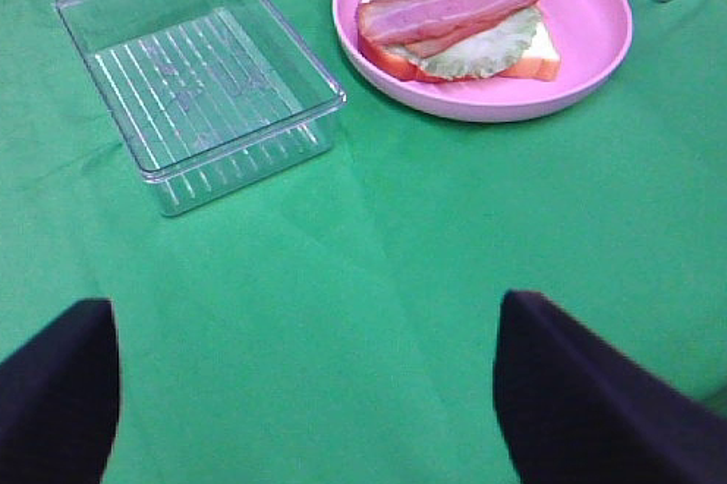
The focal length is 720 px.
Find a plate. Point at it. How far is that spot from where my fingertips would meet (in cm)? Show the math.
Where the fingertips would meet: at (303, 345), depth ~ 12.1 cm
Plate: at (588, 15), depth ~ 54.1 cm
Forward = object depth - fingertip depth = 54.1 - 12.1 = 42.0 cm
Right of the fingertips ~ 21.2 cm
Down from the fingertips ~ -13.6 cm
Distance = sqrt(forward**2 + right**2 + down**2) = sqrt(42.0**2 + 21.2**2 + (-13.6)**2) = 49.0 cm
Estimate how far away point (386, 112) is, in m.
0.498
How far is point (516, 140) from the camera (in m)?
0.478
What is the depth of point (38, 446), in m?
0.088
